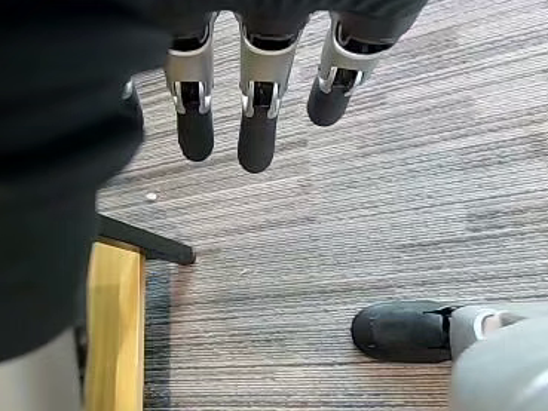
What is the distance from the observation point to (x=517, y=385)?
177mm

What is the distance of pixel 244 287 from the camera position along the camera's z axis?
61.7 cm

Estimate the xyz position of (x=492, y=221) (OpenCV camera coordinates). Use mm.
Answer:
(246, 17, 543)

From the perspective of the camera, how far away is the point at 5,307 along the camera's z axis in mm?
53

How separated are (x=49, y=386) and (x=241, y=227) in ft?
1.882

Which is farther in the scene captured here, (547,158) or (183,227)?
(183,227)

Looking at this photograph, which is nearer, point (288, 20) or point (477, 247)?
point (288, 20)

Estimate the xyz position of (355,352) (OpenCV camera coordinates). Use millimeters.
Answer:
(95, 172, 560)

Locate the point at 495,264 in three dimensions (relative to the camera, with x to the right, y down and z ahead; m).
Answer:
(0.243, 0.064, 0.533)

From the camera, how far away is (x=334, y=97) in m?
0.153

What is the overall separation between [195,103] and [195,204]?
1.730 ft

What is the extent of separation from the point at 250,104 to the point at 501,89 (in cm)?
51.3

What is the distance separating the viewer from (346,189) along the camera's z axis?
60.1cm

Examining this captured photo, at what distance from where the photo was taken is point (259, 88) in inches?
5.66

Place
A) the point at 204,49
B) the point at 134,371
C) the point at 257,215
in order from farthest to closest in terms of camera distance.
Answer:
the point at 257,215 → the point at 134,371 → the point at 204,49

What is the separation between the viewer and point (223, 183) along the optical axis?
2.169 feet

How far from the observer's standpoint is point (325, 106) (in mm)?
159

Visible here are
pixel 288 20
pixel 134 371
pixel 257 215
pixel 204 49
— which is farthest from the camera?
pixel 257 215

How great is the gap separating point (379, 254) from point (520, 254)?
147mm

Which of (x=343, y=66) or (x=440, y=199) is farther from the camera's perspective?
(x=440, y=199)

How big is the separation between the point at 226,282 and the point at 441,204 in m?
0.294

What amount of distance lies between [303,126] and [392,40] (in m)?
0.531

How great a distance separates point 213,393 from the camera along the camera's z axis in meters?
0.602
